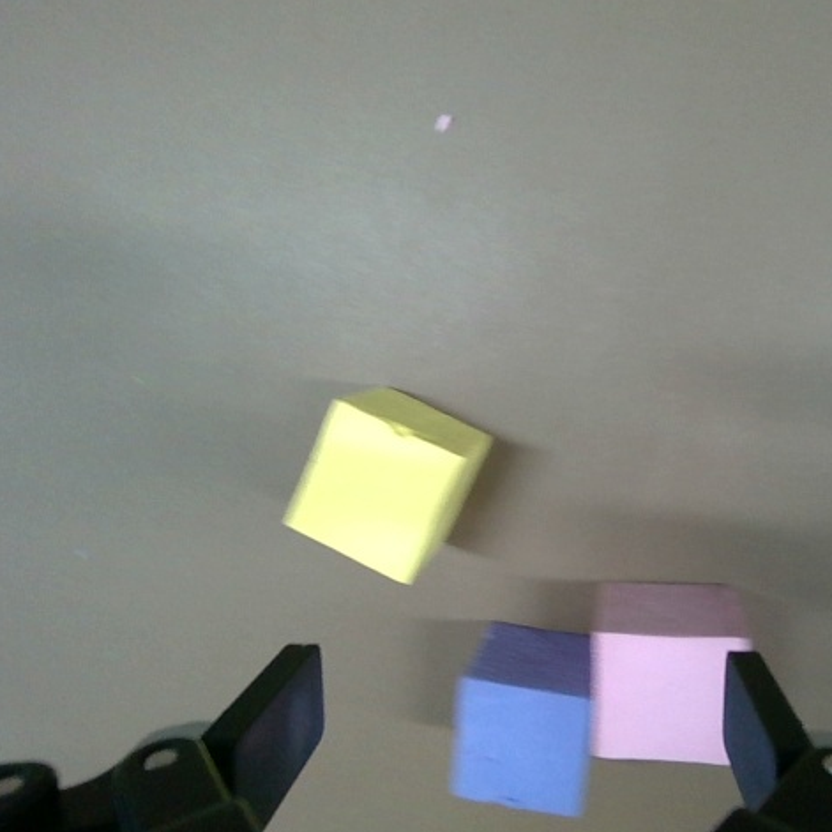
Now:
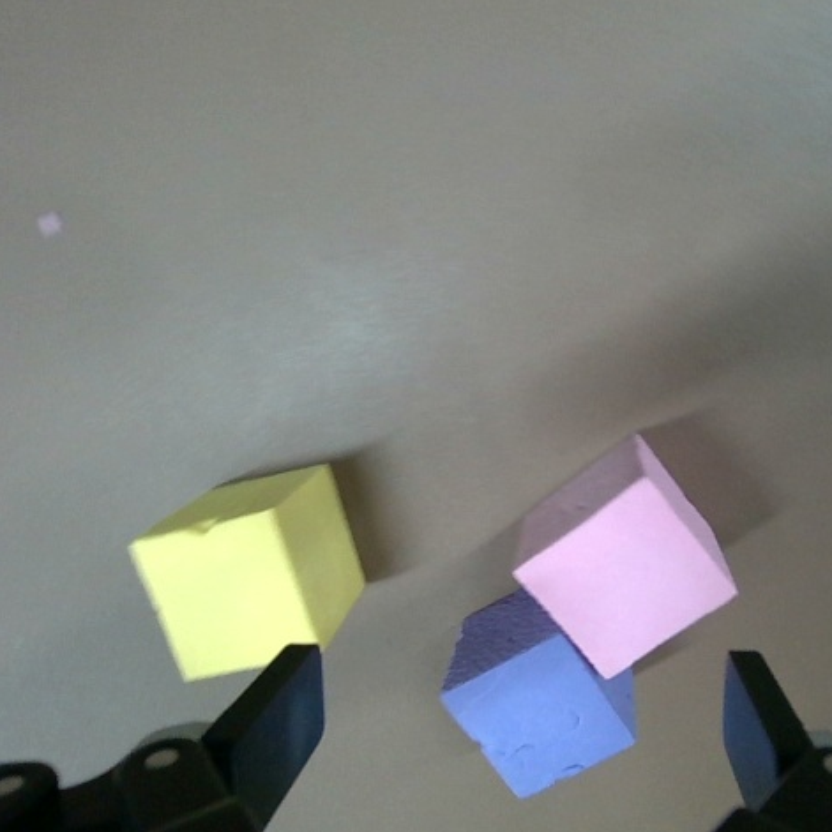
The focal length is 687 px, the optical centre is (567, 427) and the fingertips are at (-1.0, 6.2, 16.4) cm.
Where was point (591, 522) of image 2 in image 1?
[679, 640]
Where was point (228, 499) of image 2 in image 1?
[417, 414]
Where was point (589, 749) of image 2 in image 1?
[536, 796]
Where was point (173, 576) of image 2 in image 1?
[346, 448]
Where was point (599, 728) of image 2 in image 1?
[556, 786]
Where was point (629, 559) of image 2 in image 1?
[681, 684]
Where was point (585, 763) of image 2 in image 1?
[524, 804]
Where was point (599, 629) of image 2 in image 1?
[619, 718]
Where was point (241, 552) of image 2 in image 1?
[413, 469]
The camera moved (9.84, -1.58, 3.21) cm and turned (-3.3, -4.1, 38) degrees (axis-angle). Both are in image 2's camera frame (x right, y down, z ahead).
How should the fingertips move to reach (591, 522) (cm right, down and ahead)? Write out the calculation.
Same point in image 1: (679, 640)
Lens distortion: small
With the camera's turn undone = (679, 640) rotated by (3.3, 4.1, -38) degrees = (821, 474)
Parallax in x = 821 - 591 = 230 px
Pixels from centre = 821 - 567 = 254 px
Depth = (focal length * move right - pixels from centre * move ahead) / parallax = (687 * 9.84 - 254 * 3.21) / 230 = (6760.08 - 815.34) / 230 = 5944.74 / 230 = 25.8 cm
Right of the camera = (x - centre x) * depth / focal length = (591 - 567) * 25.8 / 687 = 0.9 cm
Down from the camera = (y - centre y) * depth / focal length = (522 - 427) * 25.8 / 687 = 3.6 cm
Offset = (right, down, depth) - fingertips = (0.9, 3.6, 25.8) - (-1.0, 6.2, 16.4) = (1.9, -2.6, 9.4) cm
Would closing now pinch that exact spot? no
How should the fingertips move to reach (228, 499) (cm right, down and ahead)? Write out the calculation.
Same point in image 1: (417, 414)
Lens distortion: small
With the camera's turn undone = (417, 414) rotated by (3.3, 4.1, -38) degrees = (475, 456)
Parallax in x = 475 - 228 = 247 px
Pixels from centre = 475 - 567 = -92 px
Depth = (focal length * move right - pixels from centre * move ahead) / parallax = (687 * 9.84 - (-92) * 3.21) / 247 = (6760.08 - (-295.32)) / 247 = 7055.4 / 247 = 28.6 cm
Right of the camera = (x - centre x) * depth / focal length = (228 - 567) * 28.6 / 687 = -14.1 cm
Down from the camera = (y - centre y) * depth / focal length = (499 - 427) * 28.6 / 687 = 3.0 cm
Offset = (right, down, depth) - fingertips = (-14.1, 3.0, 28.6) - (-1.0, 6.2, 16.4) = (-13.1, -3.2, 12.2) cm
Would closing now pinch that exact spot? no
